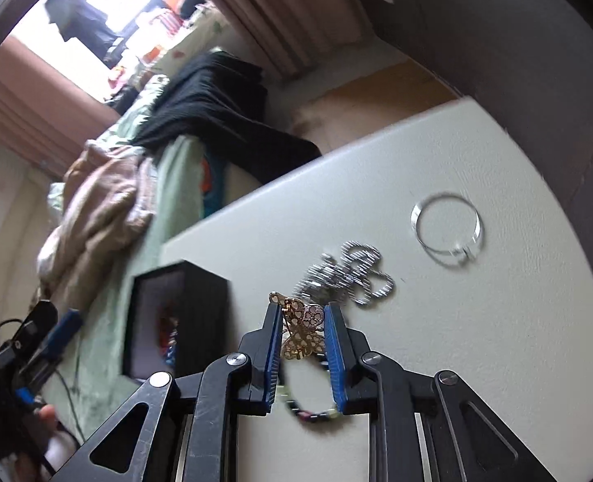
[request] is the point at (266, 302) closer than 4 inches to the camera
[reply] no
[request] How far does the camera sit from the point at (369, 261) in inches?
[reply] 6.9 inches
[request] With the point at (179, 359) as zero, what's the depth of the point at (168, 147) in inches?
[reply] 14.7 inches
[request] Camera distance of the point at (223, 306) in inches?
[reply] 8.7 inches
[request] I need the actual distance from the point at (179, 359) to the point at (223, 306), not the on-screen one. (in inches)
[reply] 2.8 inches
[request] Depth order question: does the point at (366, 170) come after the point at (368, 44) going away from the camera?
[reply] no
